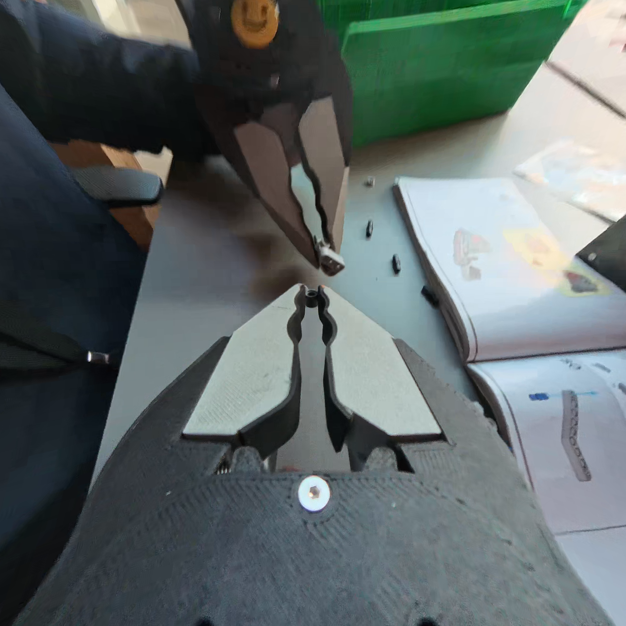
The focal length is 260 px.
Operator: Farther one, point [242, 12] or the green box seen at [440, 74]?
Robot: green box seen at [440, 74]
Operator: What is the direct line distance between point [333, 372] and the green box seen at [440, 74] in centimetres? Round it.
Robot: 35
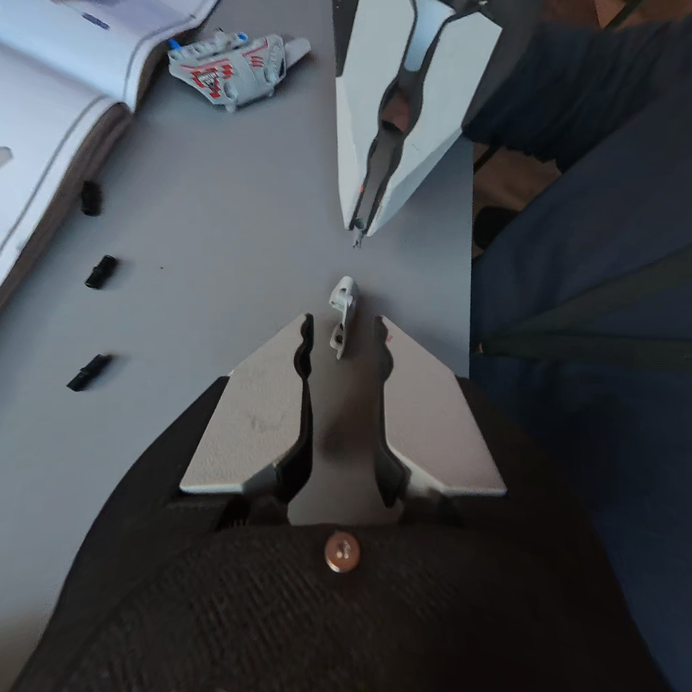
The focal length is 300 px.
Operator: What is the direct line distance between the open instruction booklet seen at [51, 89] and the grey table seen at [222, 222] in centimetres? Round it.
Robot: 8
